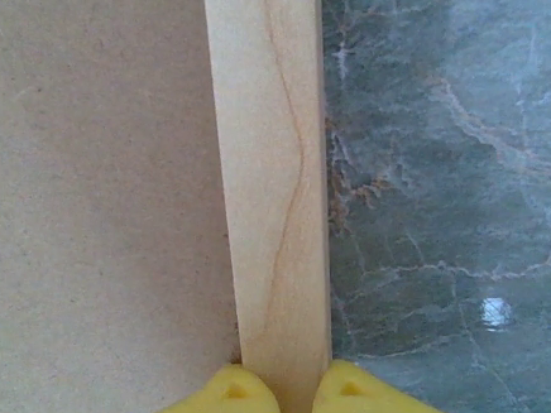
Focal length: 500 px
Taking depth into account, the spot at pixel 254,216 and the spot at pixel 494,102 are 0.04 meters apart.
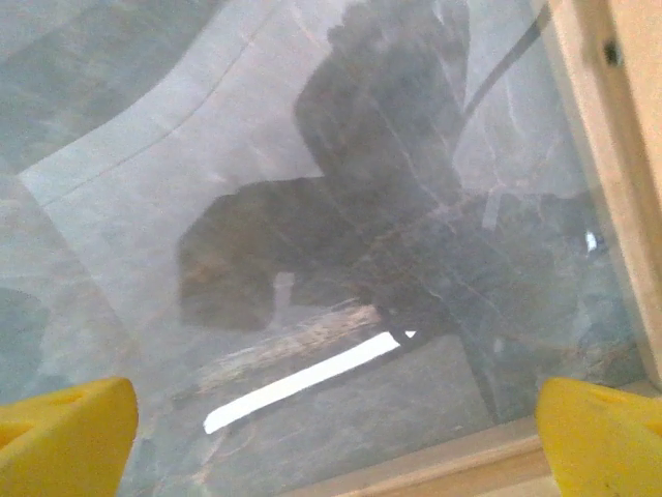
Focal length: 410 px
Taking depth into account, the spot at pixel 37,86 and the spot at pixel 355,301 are 0.09 meters apart.
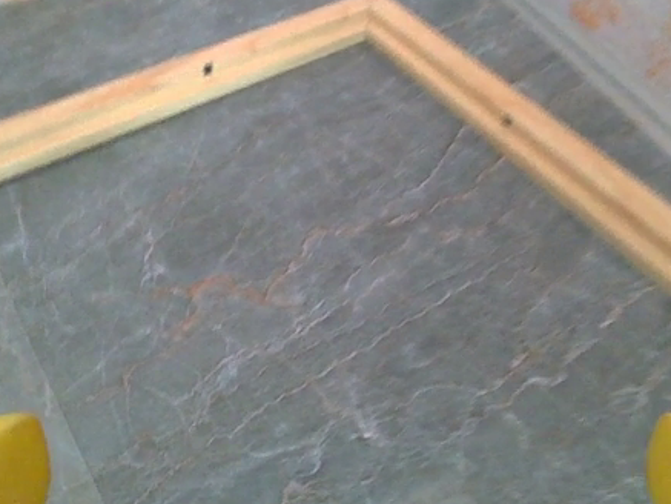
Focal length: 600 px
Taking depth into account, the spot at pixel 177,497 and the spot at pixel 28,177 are 0.16 meters apart.
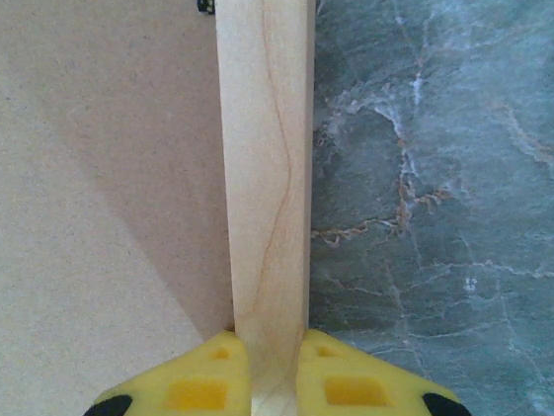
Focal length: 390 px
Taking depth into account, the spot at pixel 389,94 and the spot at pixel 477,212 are 0.03 meters apart.
